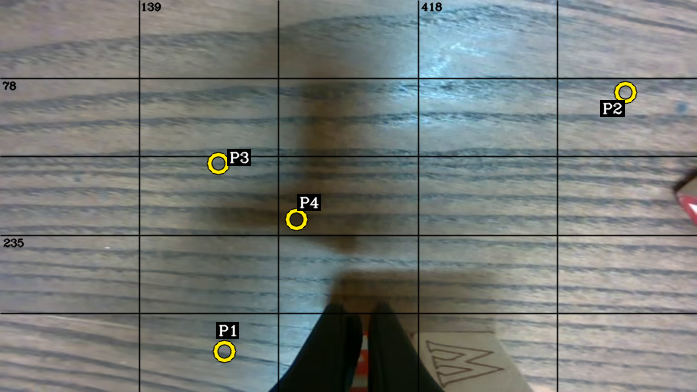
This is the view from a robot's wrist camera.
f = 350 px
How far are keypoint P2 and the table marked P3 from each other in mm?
Estimated: 123 millimeters.
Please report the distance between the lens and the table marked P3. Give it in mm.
It's about 108 millimeters away.
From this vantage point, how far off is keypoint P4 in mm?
That's 112 millimeters.
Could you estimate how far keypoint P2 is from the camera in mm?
103 millimeters or so.
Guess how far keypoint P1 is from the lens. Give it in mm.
Around 123 millimeters.
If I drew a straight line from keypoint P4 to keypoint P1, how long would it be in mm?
Roughly 55 millimeters.
